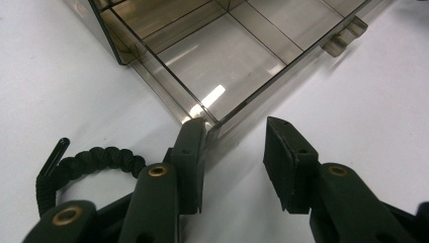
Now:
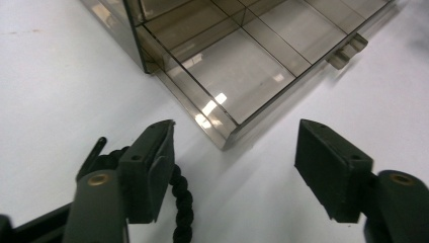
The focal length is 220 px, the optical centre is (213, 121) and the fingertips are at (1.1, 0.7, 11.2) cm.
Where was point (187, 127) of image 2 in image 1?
[167, 123]
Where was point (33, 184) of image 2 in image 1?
out of view
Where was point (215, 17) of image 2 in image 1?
[197, 1]
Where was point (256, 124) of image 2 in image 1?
[243, 118]
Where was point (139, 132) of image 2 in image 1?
[113, 130]
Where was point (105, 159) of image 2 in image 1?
[70, 162]
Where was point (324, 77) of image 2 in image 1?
[319, 66]
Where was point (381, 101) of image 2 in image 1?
[382, 92]
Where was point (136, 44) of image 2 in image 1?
[103, 31]
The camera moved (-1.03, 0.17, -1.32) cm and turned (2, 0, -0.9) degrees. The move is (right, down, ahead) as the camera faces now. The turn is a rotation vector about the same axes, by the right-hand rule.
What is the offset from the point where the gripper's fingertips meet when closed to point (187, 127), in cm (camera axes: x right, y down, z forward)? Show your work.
Match in image 1: (167, 123)
Lens distortion: small
With the camera's turn undone = (167, 123) rotated by (-2, 0, 0.9) degrees = (167, 130)
Shift in x = 167 - 187 = -20 px
Pixels from centre = 167 - 213 = -46 px
Depth = (focal length * move right - pixels from centre * move ahead) / shift = (220 * (-1.03) - (-46) * (-1.32)) / (-20) = (-226.6 - 60.72) / (-20) = -287.32 / (-20) = 14.4 cm
Right of the camera = (x - centre x) * depth / focal length = (187 - 213) * 14.4 / 220 = -1.7 cm
Down from the camera = (y - centre y) * depth / focal length = (127 - 121) * 14.4 / 220 = 0.4 cm
From the fingertips = (right, down, depth) - fingertips = (-1.7, 0.4, 14.4) - (1.1, 0.7, 11.2) = (-2.8, -0.3, 3.2) cm
Between the fingers? no
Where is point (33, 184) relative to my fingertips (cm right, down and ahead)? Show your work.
Match in image 1: out of view, so can't triangulate
Depth by eye: about 11.5 cm
Right of the camera = (x - centre x) * depth / focal length = (33 - 213) * 11.5 / 220 = -9.4 cm
Down from the camera = (y - centre y) * depth / focal length = (184 - 121) * 11.5 / 220 = 3.3 cm
From the fingertips = (right, down, depth) - fingertips = (-9.4, 3.3, 11.5) - (1.1, 0.7, 11.2) = (-10.5, 2.6, 0.3) cm
Between the fingers? no
